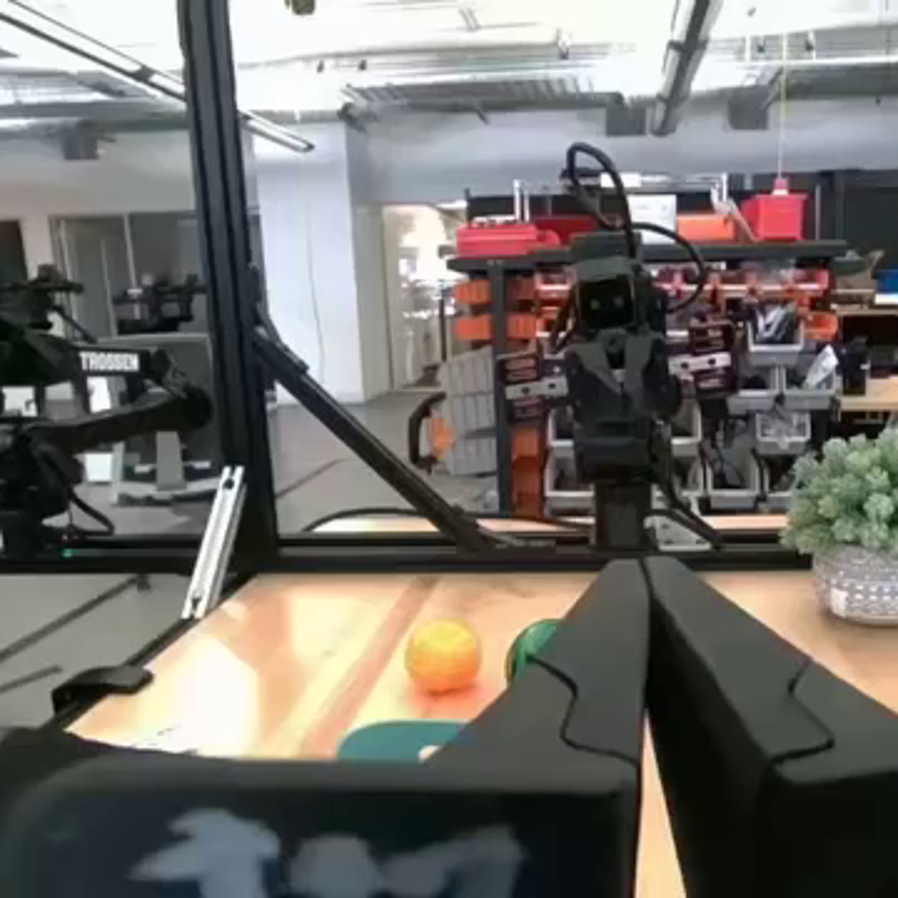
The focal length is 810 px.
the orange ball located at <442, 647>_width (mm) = 47
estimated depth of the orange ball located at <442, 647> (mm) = 533
